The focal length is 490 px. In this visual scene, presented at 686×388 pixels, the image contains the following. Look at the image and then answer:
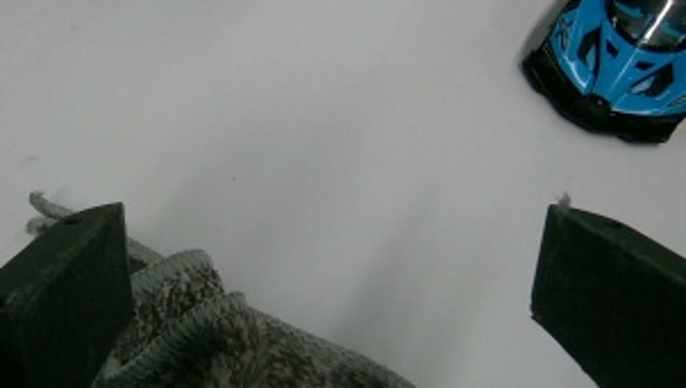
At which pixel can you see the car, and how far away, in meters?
[646, 26], 0.222 meters

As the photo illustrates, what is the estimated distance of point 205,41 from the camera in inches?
8.67

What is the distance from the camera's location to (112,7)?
222mm

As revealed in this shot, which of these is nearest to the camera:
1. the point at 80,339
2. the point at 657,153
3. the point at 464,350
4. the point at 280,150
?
the point at 80,339

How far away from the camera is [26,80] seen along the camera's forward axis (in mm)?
199

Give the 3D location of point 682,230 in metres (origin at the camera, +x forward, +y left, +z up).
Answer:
(0.209, -0.133, -0.014)

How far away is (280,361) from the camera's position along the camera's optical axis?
0.136m

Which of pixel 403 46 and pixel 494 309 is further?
pixel 403 46

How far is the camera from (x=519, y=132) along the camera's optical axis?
220 millimetres

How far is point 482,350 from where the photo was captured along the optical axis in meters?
0.177

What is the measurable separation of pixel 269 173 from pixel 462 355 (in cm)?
9.7

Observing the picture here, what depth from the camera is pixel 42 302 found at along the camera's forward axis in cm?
6.3

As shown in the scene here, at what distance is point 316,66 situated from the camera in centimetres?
22.2

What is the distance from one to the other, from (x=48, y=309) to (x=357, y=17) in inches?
8.09

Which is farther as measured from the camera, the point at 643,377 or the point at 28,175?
the point at 28,175

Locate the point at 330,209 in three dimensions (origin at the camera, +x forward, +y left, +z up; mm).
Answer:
(192, 5, -6)

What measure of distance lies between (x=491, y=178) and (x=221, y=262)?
0.113m

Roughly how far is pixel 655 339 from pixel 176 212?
15.3 cm
